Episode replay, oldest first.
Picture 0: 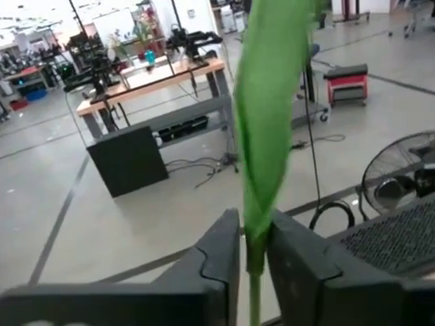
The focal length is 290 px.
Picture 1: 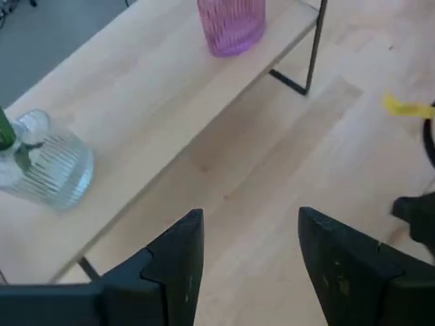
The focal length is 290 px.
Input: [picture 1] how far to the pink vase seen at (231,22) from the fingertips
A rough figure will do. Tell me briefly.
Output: roughly 0.24 metres
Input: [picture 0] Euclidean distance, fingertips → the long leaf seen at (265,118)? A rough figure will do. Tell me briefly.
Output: It's 0.04 metres.
